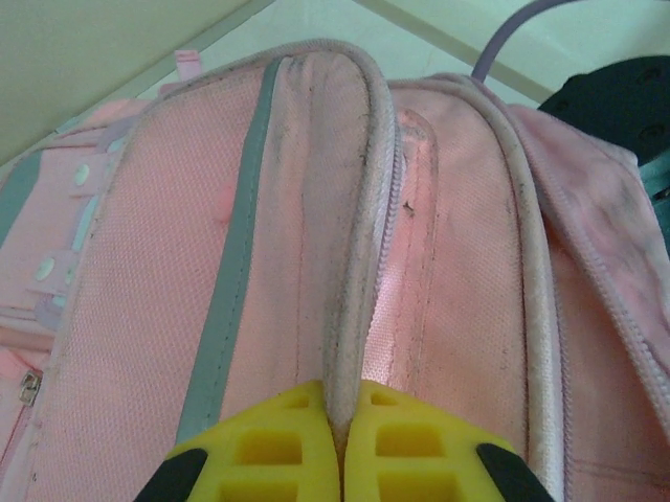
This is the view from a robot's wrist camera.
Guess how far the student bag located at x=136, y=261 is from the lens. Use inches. I'd say 5.4 inches.
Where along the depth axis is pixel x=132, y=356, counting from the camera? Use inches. Maybe 5.1 inches.
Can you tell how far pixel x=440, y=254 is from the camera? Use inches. The depth is 4.4 inches.
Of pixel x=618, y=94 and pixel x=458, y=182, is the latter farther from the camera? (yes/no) no
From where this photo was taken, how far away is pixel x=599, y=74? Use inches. Looks like 5.7 inches.
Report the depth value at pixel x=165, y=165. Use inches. It's about 5.6 inches away.
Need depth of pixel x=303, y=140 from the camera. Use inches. 4.8 inches, roughly.
